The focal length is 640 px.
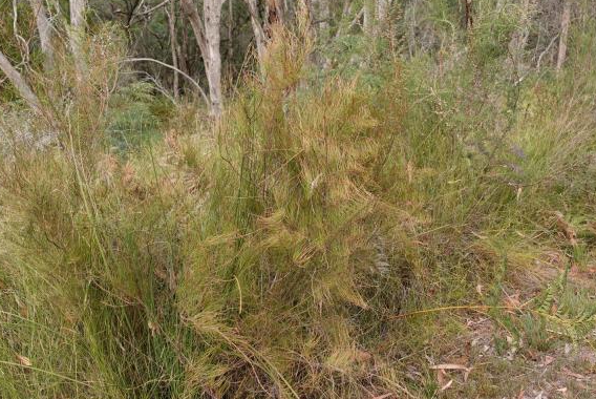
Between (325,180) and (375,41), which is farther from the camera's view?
(375,41)

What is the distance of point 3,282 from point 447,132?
252cm

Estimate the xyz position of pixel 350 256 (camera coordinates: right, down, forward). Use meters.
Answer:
(0.20, 0.22, 2.44)

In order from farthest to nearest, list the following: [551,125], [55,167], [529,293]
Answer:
[551,125] > [529,293] > [55,167]

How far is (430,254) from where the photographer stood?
10.9ft

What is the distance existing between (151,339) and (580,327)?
1.78 m

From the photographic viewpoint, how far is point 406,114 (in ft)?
11.3

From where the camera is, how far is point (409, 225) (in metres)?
2.68

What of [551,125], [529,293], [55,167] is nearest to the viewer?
[55,167]

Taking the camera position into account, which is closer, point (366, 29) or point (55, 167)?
point (55, 167)

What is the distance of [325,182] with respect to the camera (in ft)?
7.53

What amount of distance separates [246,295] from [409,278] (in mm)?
1130

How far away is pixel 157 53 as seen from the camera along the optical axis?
16130 mm

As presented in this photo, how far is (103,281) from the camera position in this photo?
2.20m

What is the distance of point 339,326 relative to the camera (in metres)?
2.41

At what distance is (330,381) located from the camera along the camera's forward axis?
8.60 feet

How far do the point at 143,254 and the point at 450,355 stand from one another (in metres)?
1.52

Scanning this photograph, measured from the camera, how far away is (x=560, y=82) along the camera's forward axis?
5.16 metres

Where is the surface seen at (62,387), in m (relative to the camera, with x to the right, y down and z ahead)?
(-0.91, 0.73, 2.41)

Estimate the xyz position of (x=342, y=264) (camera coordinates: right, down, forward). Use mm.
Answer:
(161, 235, 2338)

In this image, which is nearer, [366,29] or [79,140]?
[79,140]

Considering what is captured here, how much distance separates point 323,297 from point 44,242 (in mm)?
1032

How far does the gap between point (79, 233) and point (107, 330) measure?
37 centimetres
